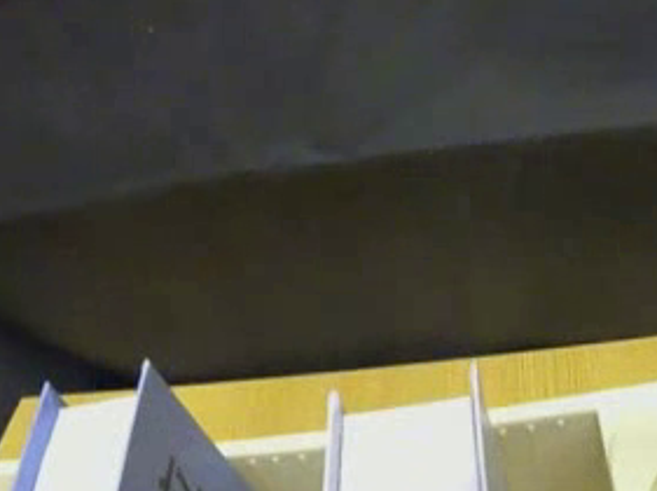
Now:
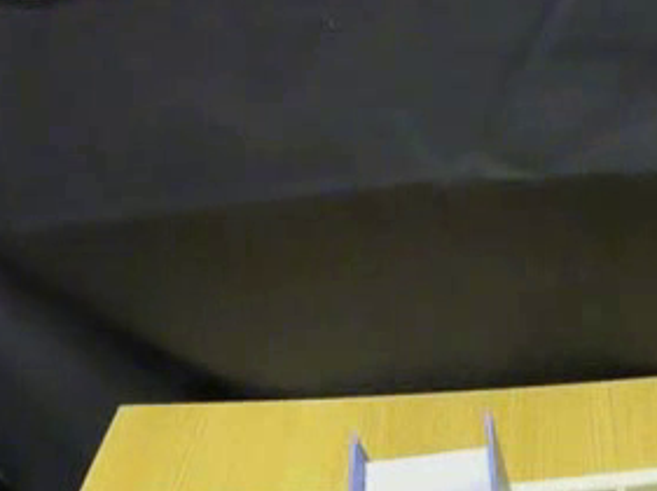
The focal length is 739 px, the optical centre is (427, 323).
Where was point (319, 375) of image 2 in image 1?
[184, 360]
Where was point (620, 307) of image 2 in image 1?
[455, 283]
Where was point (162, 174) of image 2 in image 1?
[22, 177]
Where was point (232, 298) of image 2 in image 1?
[96, 289]
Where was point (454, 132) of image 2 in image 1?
[269, 122]
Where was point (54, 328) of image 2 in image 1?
out of view
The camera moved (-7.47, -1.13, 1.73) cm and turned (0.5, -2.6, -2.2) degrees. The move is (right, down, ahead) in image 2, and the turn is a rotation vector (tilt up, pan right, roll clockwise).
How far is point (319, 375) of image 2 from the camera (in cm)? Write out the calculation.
In image 1: (184, 360)
Lens distortion: too large to triangulate
Estimated depth ~ 47.8 cm
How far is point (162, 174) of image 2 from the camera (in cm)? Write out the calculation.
In image 1: (22, 177)
Lens distortion: too large to triangulate
Estimated depth ~ 38.3 cm
